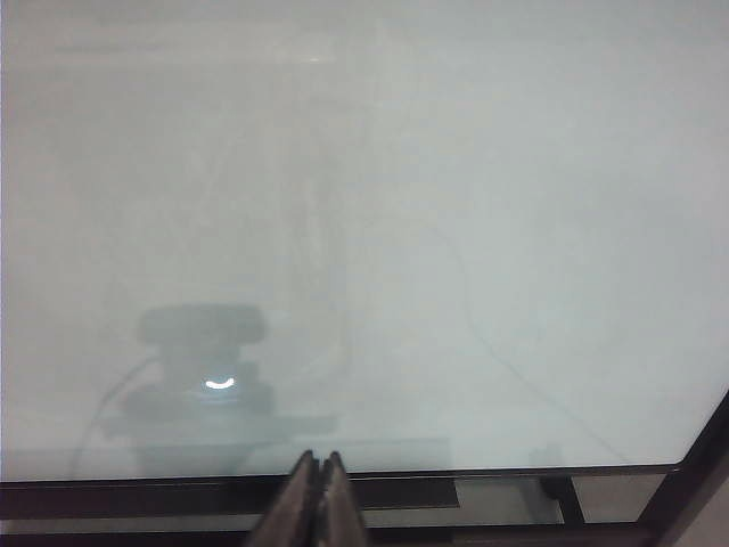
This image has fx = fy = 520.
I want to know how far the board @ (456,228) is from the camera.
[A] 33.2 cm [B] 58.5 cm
A
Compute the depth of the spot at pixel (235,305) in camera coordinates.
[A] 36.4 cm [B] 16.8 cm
A
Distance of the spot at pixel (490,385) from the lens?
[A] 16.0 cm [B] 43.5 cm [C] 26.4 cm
B
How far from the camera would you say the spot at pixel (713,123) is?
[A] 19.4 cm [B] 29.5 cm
B
